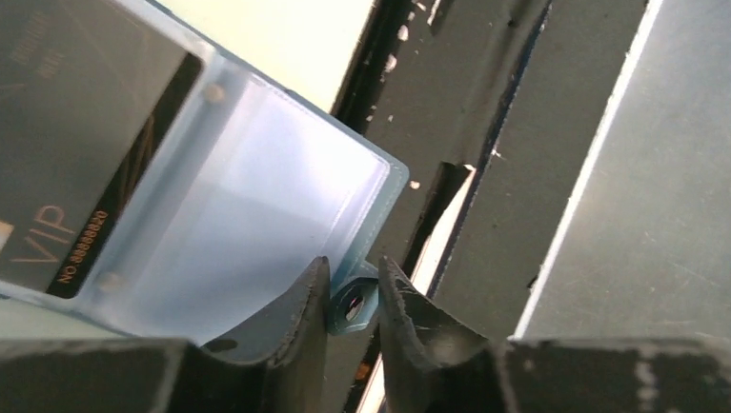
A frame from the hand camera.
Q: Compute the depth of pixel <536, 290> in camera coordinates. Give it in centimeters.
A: roughly 21.3 cm
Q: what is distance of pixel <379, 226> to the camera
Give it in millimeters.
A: roughly 165 mm
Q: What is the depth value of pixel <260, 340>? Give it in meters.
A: roughly 0.075 m
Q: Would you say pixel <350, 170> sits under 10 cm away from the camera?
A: no
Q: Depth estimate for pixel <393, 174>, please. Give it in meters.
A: roughly 0.163 m
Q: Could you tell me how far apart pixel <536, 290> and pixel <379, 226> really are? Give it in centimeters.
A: roughly 10.3 cm
